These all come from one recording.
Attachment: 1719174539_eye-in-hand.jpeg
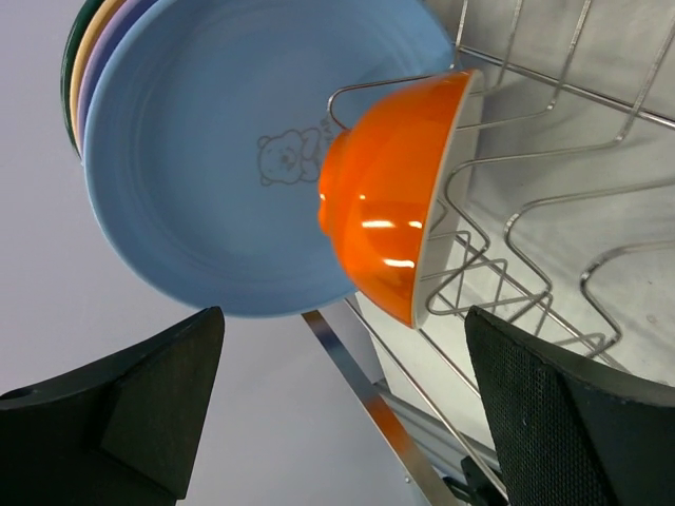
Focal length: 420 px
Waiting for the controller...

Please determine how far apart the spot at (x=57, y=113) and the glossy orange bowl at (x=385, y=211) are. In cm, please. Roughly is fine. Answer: 46
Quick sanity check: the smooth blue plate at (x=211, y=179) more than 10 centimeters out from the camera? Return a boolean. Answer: true
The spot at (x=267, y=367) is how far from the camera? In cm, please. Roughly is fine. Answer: 52
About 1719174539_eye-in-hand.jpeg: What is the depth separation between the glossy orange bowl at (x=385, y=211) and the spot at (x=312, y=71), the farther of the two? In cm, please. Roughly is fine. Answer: 4
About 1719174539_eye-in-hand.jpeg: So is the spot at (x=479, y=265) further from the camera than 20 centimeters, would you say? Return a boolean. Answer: true
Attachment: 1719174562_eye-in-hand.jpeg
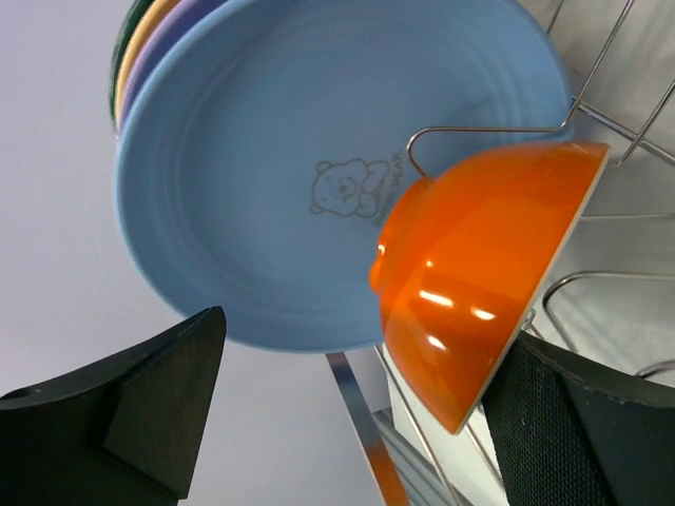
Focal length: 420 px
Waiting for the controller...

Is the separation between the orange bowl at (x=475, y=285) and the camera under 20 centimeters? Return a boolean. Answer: true
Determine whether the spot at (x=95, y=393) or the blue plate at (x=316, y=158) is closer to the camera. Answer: spot at (x=95, y=393)
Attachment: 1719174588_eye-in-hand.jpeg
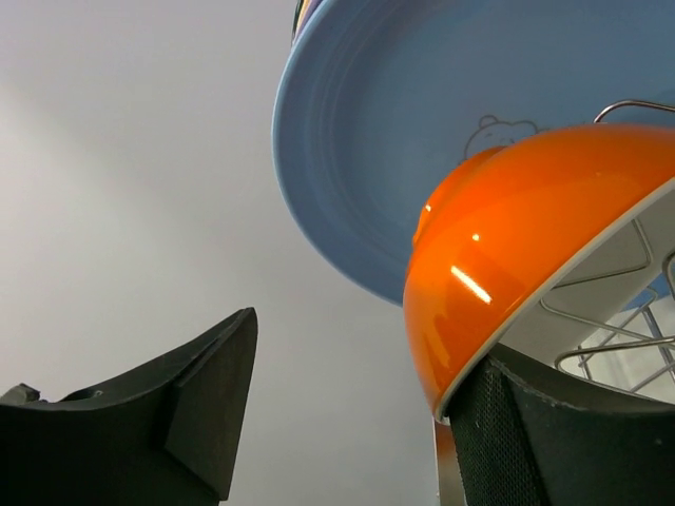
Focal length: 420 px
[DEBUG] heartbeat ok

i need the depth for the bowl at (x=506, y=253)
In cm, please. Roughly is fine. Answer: 9
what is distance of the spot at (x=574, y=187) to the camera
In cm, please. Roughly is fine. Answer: 9
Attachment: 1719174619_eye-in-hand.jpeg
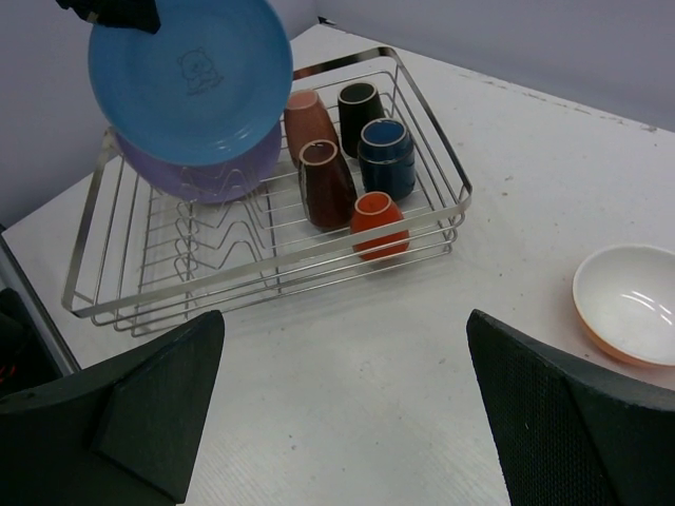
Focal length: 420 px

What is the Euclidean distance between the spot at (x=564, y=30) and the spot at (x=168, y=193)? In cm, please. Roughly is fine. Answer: 57
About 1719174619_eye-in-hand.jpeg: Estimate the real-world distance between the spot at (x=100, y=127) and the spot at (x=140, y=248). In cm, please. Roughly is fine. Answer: 29
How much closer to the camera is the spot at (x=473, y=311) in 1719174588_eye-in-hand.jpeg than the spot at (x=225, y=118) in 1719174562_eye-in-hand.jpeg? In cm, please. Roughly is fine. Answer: 5
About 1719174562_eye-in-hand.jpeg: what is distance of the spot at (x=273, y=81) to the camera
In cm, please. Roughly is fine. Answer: 14
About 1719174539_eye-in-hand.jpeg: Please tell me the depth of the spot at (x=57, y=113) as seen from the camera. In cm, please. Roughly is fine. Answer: 44
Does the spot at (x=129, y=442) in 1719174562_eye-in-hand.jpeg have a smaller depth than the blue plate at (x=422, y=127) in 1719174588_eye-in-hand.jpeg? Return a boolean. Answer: true
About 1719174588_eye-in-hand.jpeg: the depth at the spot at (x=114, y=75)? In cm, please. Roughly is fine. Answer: 45
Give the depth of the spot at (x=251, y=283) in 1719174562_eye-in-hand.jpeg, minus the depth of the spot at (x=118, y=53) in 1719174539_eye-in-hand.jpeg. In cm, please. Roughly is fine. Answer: 7
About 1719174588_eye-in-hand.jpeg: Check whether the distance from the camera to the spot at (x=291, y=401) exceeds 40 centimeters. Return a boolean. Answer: true
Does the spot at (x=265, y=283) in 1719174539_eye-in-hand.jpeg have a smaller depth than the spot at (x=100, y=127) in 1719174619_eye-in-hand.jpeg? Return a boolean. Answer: true
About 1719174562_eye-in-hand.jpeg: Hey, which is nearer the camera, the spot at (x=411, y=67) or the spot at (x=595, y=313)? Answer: spot at (x=411, y=67)
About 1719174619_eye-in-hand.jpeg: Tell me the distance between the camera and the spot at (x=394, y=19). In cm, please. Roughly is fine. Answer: 75
